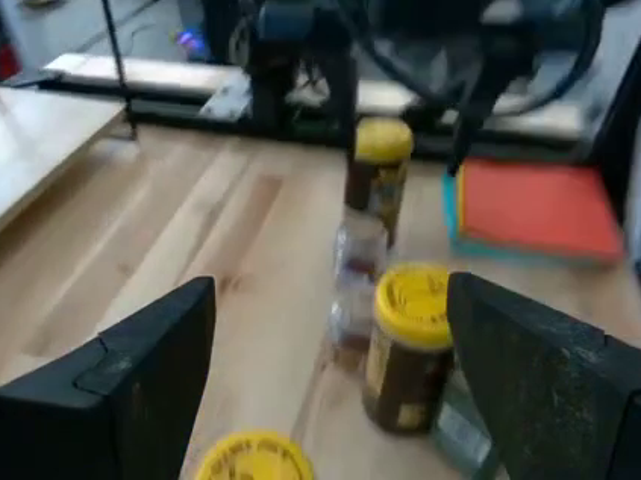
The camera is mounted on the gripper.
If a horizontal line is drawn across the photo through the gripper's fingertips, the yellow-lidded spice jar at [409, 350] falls below it.
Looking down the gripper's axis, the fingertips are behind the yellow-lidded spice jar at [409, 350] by 12 cm.
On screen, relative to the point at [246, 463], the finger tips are higher.
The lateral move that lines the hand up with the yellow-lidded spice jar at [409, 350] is 6 cm to the right.
